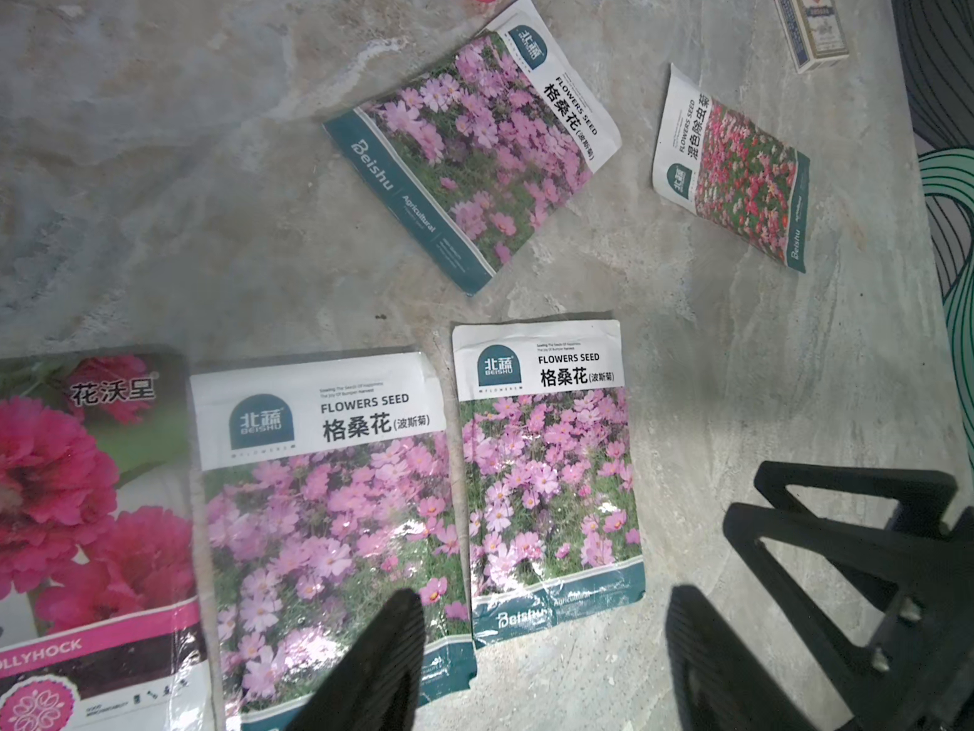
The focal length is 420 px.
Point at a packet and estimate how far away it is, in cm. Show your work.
Location: (554, 528)
Endpoints: (467, 485), (632, 473)
Size in the image = √((632 − 467)² + (485 − 473)²) = 165 px
True size ≈ 10.9 cm
Distance from the camera = focal length × true size ÷ size in the image = 420 × 10.9 ÷ 165 = 27.7 cm
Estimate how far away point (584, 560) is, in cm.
26.5
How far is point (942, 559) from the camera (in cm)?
13.9
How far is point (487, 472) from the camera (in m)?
0.246
